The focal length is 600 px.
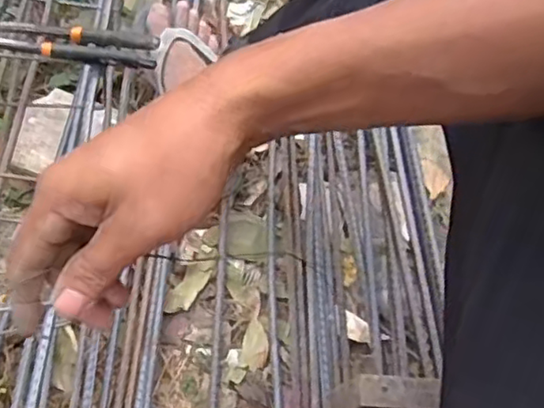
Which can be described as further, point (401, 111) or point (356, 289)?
point (356, 289)

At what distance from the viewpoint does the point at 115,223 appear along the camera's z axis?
0.858 feet

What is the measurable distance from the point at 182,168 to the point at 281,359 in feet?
1.551

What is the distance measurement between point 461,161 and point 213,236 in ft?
1.255

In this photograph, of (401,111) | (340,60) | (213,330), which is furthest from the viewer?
(213,330)

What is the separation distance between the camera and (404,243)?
0.767m

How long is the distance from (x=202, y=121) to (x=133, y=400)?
1.521 ft

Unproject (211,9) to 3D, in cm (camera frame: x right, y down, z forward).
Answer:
(-9.4, -29.3, 92.8)

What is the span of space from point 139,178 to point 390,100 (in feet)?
0.392

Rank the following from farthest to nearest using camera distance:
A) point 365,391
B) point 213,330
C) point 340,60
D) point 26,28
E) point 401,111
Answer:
point 213,330 > point 26,28 > point 365,391 > point 401,111 > point 340,60

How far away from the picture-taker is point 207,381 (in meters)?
0.671

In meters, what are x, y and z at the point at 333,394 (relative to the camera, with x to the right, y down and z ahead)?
(0.062, 0.199, 0.634)

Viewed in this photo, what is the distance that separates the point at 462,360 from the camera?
1.284ft

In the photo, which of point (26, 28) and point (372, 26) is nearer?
point (372, 26)

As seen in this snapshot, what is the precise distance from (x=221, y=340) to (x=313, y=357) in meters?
0.106

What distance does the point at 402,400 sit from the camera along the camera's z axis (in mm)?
562

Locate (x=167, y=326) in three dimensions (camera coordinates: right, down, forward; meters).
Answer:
(-0.125, 0.146, 0.703)

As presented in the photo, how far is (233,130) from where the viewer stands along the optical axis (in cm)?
26.7

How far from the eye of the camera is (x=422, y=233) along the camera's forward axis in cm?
77.7

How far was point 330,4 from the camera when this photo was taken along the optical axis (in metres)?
0.535

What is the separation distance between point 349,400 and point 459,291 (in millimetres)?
230

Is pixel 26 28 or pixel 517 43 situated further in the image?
pixel 26 28

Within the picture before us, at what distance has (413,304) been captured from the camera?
72.4cm
